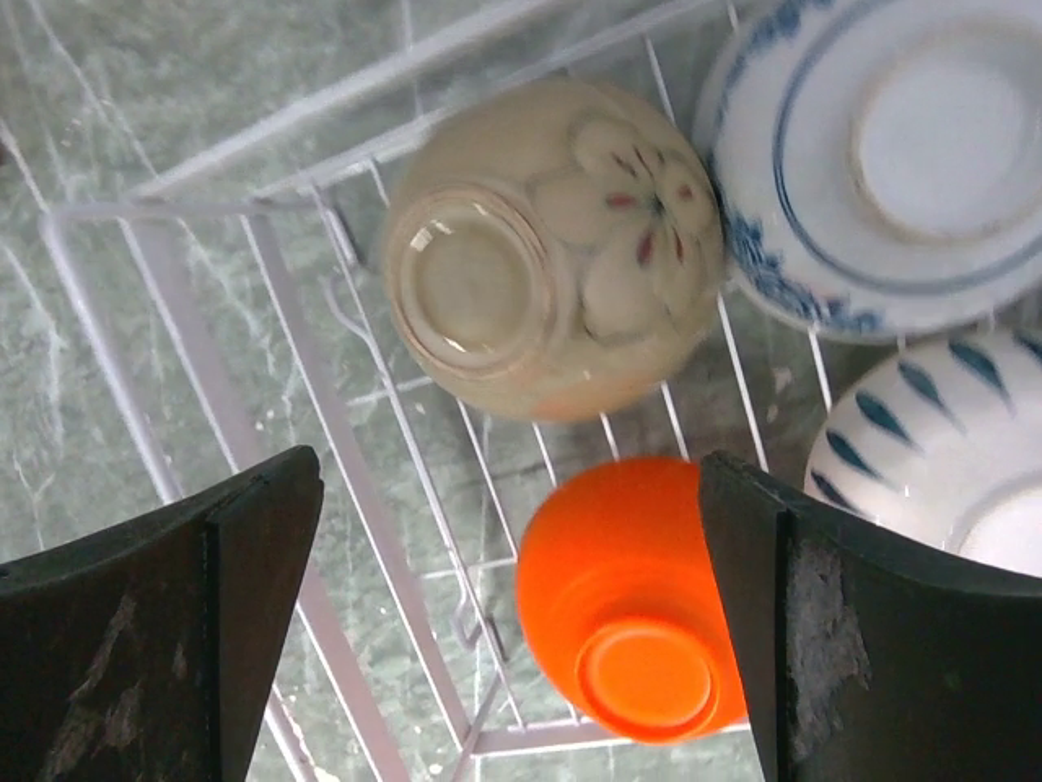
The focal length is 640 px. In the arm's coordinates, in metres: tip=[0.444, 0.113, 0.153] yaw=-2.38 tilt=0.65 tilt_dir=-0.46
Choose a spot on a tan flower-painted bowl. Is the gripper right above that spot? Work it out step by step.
Tan flower-painted bowl: pixel (556, 243)
Where the gripper would land: (556, 409)
Offset right in the image ≈ 0.002 m
Offset up in the image ≈ 0.049 m
Image right, in the arm's axes = (cos(yaw), sin(yaw)) = (cos(-2.38), sin(-2.38)) = (-0.724, -0.690)
Image up, in the arm's axes = (-sin(yaw), cos(yaw)) = (0.690, -0.724)
Move = offset right × image right + offset up × image up = 0.002 × (-0.724, -0.690) + 0.049 × (0.690, -0.724) = (0.032, -0.037) m
Goal = tip + move = (0.444, 0.113) + (0.032, -0.037) = (0.476, 0.076) m
Distance to move = √(0.032² + (-0.037)²) = 0.049 m
Lined up (within 0.02 m)? 0.049 ≥ 0.02, so no
